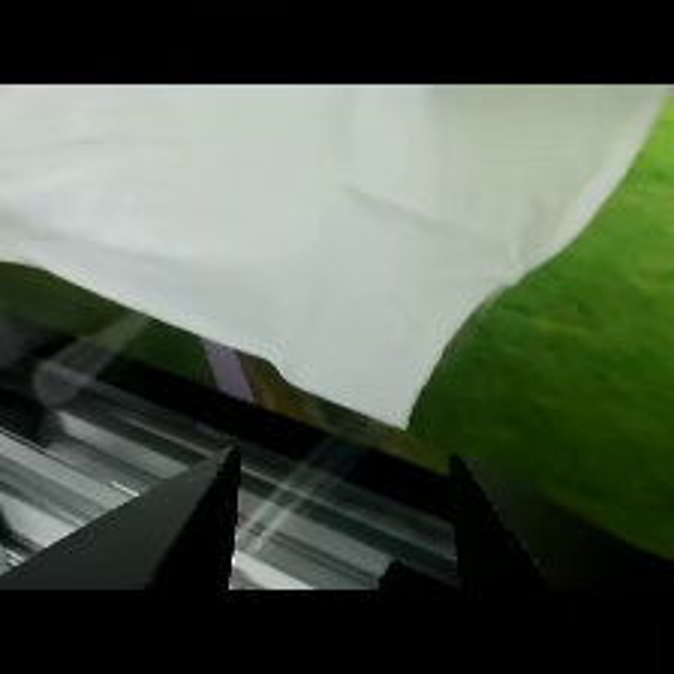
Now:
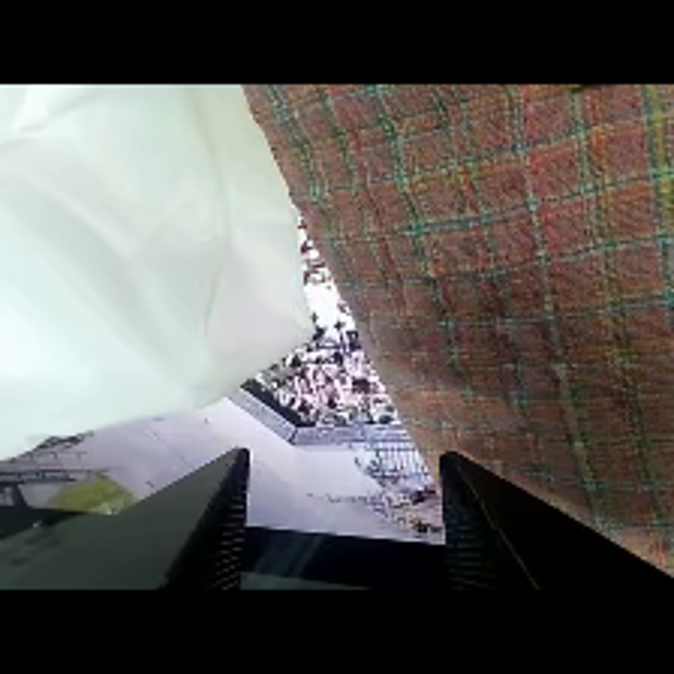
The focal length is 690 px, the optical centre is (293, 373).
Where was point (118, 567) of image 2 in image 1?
on the gripper
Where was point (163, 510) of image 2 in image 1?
on the gripper
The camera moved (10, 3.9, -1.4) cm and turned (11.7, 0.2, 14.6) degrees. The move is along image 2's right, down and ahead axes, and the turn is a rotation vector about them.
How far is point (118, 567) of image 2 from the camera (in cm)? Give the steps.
In image 1: it moves with the camera, so can't triangulate
Depth by eye ≈ 10.9 cm
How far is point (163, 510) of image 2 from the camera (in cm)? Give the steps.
In image 1: it moves with the camera, so can't triangulate
Depth by eye ≈ 13.3 cm
